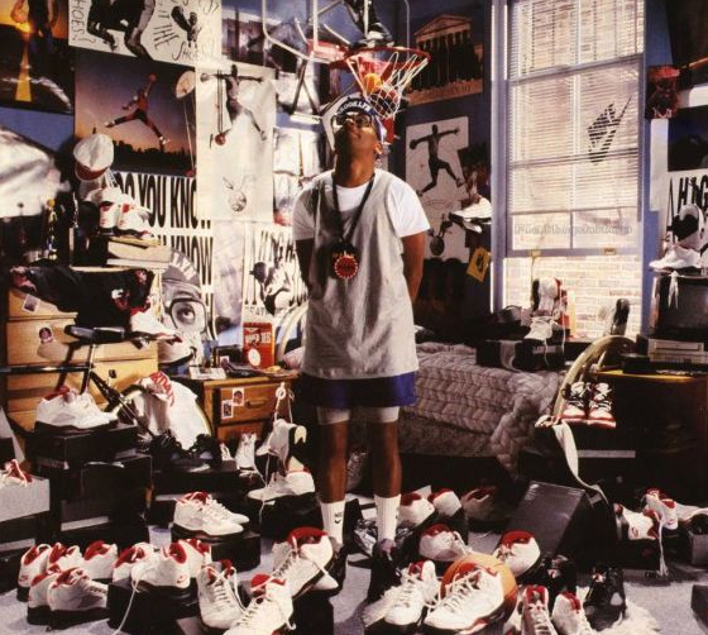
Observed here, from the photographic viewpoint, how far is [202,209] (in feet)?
17.4

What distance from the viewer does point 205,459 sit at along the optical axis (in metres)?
3.89

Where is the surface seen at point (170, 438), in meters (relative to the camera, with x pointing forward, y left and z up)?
(4.02, 0.88, -0.57)

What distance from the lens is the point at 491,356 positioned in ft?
15.1

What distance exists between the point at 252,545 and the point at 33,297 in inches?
65.9

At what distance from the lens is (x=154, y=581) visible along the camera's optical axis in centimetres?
266

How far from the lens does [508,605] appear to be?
96.3 inches

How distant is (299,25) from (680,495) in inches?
154

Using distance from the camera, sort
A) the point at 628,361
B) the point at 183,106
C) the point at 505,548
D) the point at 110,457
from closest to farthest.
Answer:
the point at 505,548 → the point at 110,457 → the point at 628,361 → the point at 183,106

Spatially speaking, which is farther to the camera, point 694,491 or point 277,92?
point 277,92

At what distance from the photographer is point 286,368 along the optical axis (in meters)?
5.28

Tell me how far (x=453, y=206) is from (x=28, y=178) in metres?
2.92

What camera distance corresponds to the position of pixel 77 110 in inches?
185

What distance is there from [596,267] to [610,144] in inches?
30.9

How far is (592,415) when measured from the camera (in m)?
3.58

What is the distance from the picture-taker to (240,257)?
5526 mm

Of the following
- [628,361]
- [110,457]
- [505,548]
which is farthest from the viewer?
[628,361]

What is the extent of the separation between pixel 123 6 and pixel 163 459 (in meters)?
2.69

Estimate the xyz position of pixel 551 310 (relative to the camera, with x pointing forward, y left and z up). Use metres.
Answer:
(4.90, -1.15, 0.04)

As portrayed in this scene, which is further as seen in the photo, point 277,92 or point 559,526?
point 277,92

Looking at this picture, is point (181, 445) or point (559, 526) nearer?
point (559, 526)

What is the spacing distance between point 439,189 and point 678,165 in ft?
5.86

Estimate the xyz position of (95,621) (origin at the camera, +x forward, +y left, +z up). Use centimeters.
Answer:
(280, 86, -101)
